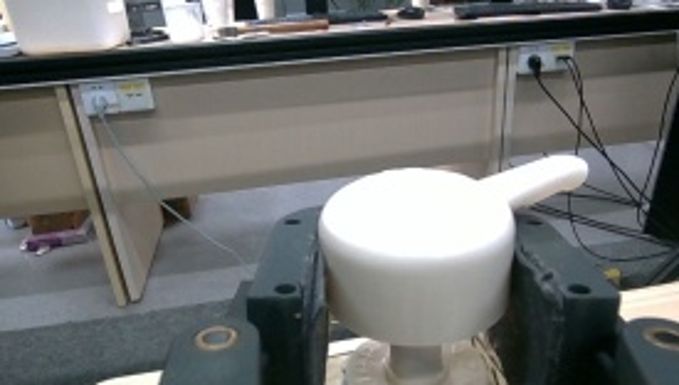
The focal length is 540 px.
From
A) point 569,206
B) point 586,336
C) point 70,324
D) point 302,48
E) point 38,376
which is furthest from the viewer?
point 569,206

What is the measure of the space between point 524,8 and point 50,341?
1.708m

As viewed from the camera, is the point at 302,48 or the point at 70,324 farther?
the point at 70,324

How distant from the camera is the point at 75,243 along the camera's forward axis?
7.053 feet

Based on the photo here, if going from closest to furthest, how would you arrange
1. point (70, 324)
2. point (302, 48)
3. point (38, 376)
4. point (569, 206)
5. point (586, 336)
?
point (586, 336) → point (302, 48) → point (38, 376) → point (70, 324) → point (569, 206)

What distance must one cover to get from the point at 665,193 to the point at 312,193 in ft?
4.788

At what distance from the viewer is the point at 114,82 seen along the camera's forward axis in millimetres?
1418

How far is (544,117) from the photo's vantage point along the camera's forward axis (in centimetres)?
158.4

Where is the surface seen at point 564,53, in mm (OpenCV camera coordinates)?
(638, -395, 1499)

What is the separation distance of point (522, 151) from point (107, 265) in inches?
51.22

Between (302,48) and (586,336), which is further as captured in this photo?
(302,48)

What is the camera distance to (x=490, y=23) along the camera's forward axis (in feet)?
3.334

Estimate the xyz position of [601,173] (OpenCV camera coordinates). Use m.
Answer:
(0.895, -0.064, 1.786)

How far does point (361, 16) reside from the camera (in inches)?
67.48

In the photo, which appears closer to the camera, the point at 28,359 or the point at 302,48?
the point at 302,48

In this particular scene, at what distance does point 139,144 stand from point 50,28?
34.9 cm

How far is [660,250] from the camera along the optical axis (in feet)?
5.011

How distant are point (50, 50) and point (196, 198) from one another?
1.130 meters

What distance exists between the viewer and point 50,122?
1.470 metres

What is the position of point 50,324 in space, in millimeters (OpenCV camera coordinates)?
(-873, 402, 1646)

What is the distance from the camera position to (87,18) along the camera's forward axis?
136.5 cm

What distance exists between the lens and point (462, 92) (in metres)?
1.543

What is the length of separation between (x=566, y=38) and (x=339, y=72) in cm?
63.2
